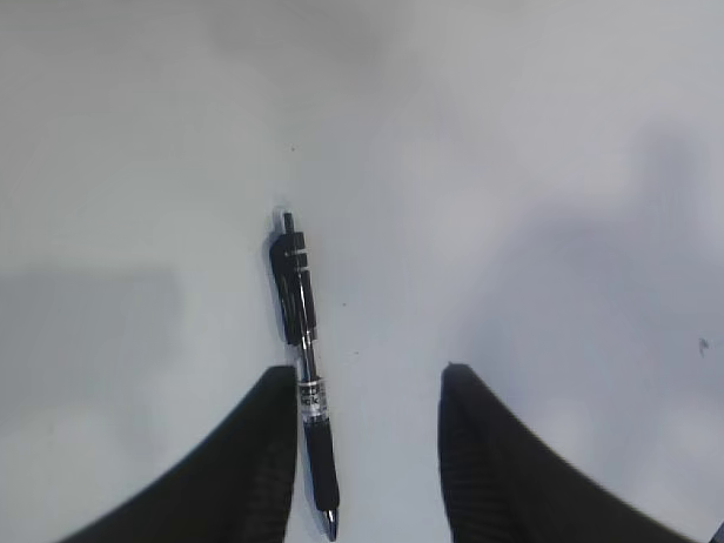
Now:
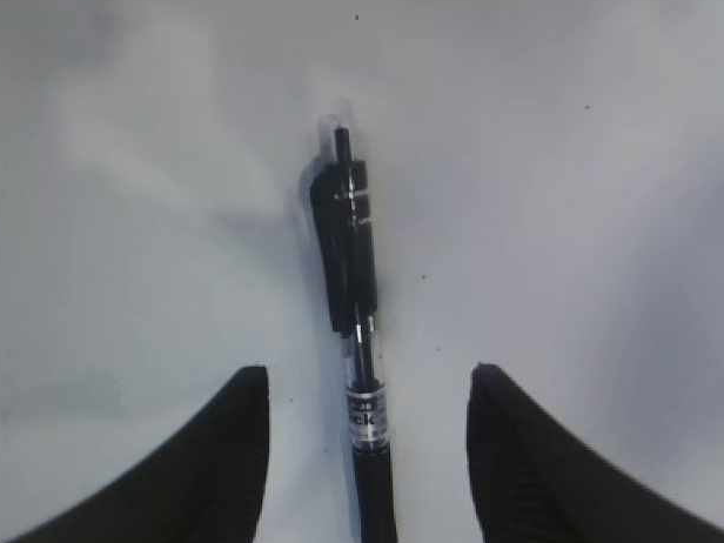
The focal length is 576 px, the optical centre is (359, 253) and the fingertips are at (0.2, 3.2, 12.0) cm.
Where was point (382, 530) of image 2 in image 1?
[327, 479]
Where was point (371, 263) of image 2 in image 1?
[310, 296]
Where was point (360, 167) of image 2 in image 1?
[300, 235]
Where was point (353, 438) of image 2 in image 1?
[303, 415]
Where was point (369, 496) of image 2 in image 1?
[317, 456]
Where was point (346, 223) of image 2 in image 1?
[293, 270]
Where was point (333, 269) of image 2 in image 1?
[285, 300]
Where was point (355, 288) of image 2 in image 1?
[301, 312]
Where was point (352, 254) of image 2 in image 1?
[297, 290]
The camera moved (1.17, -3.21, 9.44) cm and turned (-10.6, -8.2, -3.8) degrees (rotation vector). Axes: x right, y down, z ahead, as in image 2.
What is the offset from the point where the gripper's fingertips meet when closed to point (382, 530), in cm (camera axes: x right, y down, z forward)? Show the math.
Match in image 1: (327, 479)
Lens distortion: small
With the camera's turn undone = (327, 479) rotated by (10.6, 8.2, 3.8) degrees = (399, 363)
Shift in y = 363 - 530 = -167 px
Pixels from centre = 363 - 253 = 110 px
Depth = (focal length × move down - pixels from centre × move ahead) / shift = (576 × (-3.21) - 110 × 9.44) / (-167) = (-1848.96 - 1038.4) / (-167) = -2887.36 / (-167) = 17.3 cm
Right of the camera = (x - centre x) × depth / focal length = (382 - 359) × 17.3 / 576 = 0.7 cm
Down from the camera = (y - centre y) × depth / focal length = (530 - 253) × 17.3 / 576 = 8.3 cm
From the fingertips = (right, down, depth) - fingertips = (0.7, 8.3, 17.3) - (0.2, 3.2, 12.0) = (0.5, 5.1, 5.3) cm
Between the fingers? no
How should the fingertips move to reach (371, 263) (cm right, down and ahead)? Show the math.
Match in image 1: (310, 296)
Lens distortion: small
With the camera's turn undone = (310, 296) rotated by (10.6, 8.2, 3.8) degrees = (394, 188)
Shift in y = 188 - 263 = -75 px
Pixels from centre = 188 - 253 = -65 px
Depth = (focal length × move down - pixels from centre × move ahead) / shift = (576 × (-3.21) - (-65) × 9.44) / (-75) = (-1848.96 - (-613.6)) / (-75) = -1235.36 / (-75) = 16.5 cm
Right of the camera = (x - centre x) × depth / focal length = (371 - 359) × 16.5 / 576 = 0.3 cm
Down from the camera = (y - centre y) × depth / focal length = (263 - 253) × 16.5 / 576 = 0.3 cm
From the fingertips = (right, down, depth) - fingertips = (0.3, 0.3, 16.5) - (0.2, 3.2, 12.0) = (0.1, -2.9, 4.5) cm
Between the fingers? no
